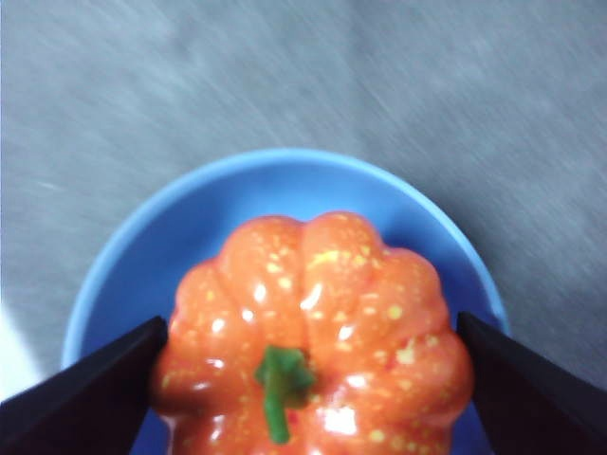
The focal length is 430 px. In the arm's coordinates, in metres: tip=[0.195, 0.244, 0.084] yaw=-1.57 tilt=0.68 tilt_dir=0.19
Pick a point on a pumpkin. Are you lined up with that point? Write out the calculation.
Pumpkin: pixel (313, 333)
Spot straight below the gripper: (314, 328)
Gap right in the image ≈ 0.004 m
Gap up in the image ≈ -0.003 m
Image right, in the arm's axes = (cos(yaw), sin(yaw)) = (cos(-1.57), sin(-1.57)) = (0.001, -1.000)
Image up, in the arm's axes = (-sin(yaw), cos(yaw)) = (1.000, 0.001)
Move = gap right · image right + gap up · image up = 0.004 · (0.001, -1.000) + (-0.003) · (1.000, 0.001) = (-0.003, -0.004) m
New position = tip + move = (0.195, 0.244) + (-0.003, -0.004) = (0.192, 0.240) m
Distance to move = √((-0.003)² + (-0.004)²) = 0.005 m
Lined up (within 0.02 m)? 0.005 < 0.02, so yes
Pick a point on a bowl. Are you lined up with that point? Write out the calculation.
Bowl: pixel (142, 264)
Spot straight below the gripper: (314, 328)
Gap right in the image ≈ -0.062 m
Gap up in the image ≈ 0.022 m
Image right, in the arm's axes = (cos(yaw), sin(yaw)) = (cos(-1.57), sin(-1.57)) = (0.001, -1.000)
Image up, in the arm's axes = (-sin(yaw), cos(yaw)) = (1.000, 0.001)
Move = gap right · image right + gap up · image up = -0.062 · (0.001, -1.000) + 0.022 · (1.000, 0.001) = (0.022, 0.062) m
New position = tip + move = (0.195, 0.244) + (0.022, 0.062) = (0.217, 0.306) m
Distance to move = √(0.022² + 0.062²) = 0.066 m
Lined up (within 0.02 m)? 0.066 ≥ 0.02, so no
